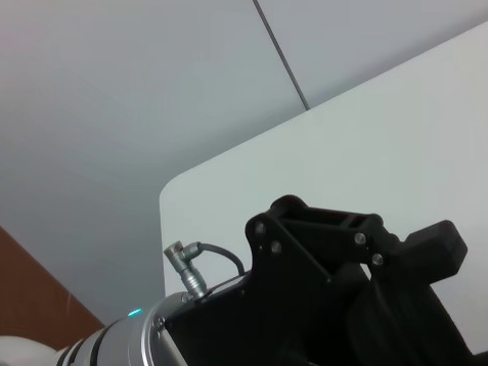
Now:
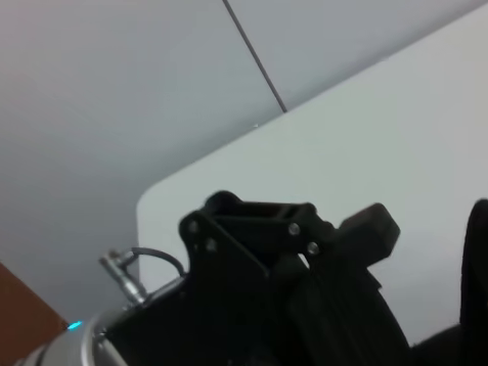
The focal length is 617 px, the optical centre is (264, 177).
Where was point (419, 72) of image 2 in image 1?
[442, 76]
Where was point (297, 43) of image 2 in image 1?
[322, 43]
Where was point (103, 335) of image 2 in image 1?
[162, 325]
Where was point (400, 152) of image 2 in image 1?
[422, 156]
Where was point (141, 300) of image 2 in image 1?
[201, 294]
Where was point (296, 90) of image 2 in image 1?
[319, 88]
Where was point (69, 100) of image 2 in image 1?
[97, 89]
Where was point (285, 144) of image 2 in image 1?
[308, 141]
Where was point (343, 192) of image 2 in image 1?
[364, 192]
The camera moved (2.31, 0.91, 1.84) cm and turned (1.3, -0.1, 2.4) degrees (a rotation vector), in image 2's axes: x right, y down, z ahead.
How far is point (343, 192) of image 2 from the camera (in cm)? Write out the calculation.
Same point in image 1: (364, 192)
Lens distortion: small
Corrected for the turn = (364, 192) rotated by (-1.3, 0.1, -2.4) degrees = (366, 202)
Shift in x = 366 - 343 = 23 px
Pixels from centre = 366 - 264 = 102 px
Depth = (focal length * move right - pixels from centre * move ahead) / shift = (617 * 2.31 - 102 * 1.84) / 23 = (1425.27 - 187.68) / 23 = 1237.59 / 23 = 53.8 cm
